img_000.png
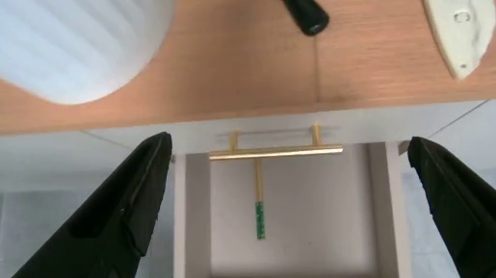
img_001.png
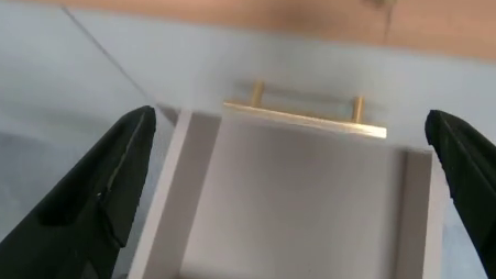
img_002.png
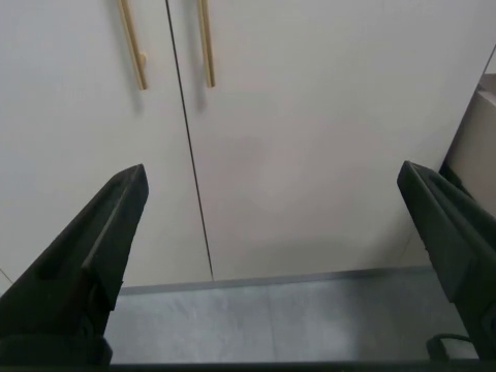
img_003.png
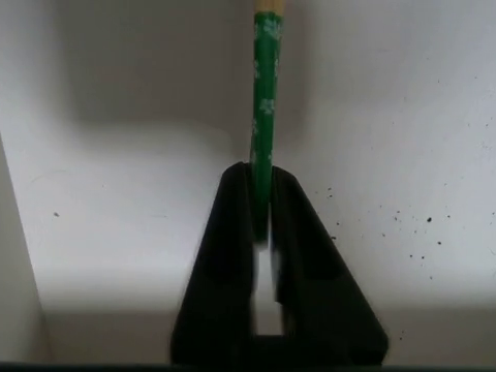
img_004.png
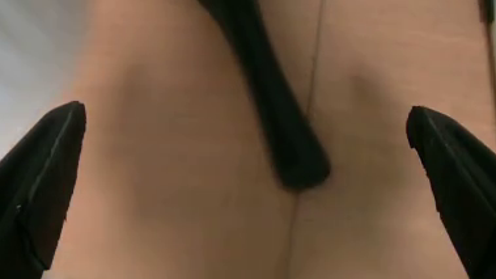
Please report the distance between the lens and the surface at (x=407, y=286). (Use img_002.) About 74.6 cm.
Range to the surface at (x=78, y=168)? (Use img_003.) It's about 13.9 cm away.
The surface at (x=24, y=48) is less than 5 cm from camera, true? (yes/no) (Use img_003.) no
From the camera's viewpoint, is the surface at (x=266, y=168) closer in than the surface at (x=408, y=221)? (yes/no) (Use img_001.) no
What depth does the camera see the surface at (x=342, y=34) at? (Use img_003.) I'd say 12.6 cm.
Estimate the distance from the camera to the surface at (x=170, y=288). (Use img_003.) Approximately 17.4 cm.
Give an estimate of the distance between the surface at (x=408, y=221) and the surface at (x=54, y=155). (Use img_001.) That's roughly 93.5 cm.
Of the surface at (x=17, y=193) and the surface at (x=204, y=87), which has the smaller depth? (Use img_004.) The surface at (x=17, y=193), it seems.
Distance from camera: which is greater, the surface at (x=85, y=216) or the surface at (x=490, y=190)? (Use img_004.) The more distant is the surface at (x=85, y=216).
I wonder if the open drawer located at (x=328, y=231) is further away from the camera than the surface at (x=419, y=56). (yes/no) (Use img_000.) yes
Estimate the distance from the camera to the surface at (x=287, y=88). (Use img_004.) The depth is 18.6 cm.
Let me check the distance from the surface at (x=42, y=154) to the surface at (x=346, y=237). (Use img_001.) That's roughly 88.4 cm.
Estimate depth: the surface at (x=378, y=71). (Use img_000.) About 22.8 cm from the camera.
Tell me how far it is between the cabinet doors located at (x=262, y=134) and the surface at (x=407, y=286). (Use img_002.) Best guess: 55.6 cm.
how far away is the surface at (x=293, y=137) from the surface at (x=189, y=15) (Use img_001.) Estimated: 37.5 cm.
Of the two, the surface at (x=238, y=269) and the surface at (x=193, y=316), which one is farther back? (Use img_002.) It would be the surface at (x=193, y=316).
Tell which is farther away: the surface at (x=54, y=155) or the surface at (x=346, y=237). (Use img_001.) It's the surface at (x=54, y=155).
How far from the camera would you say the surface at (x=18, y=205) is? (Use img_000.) Somewhere near 108.8 cm.
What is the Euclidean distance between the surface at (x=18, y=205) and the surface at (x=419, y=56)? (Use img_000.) It's about 127.3 cm.
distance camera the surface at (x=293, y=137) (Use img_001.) I'd say 58.2 cm.
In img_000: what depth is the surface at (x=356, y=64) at Close to 23.2 cm.
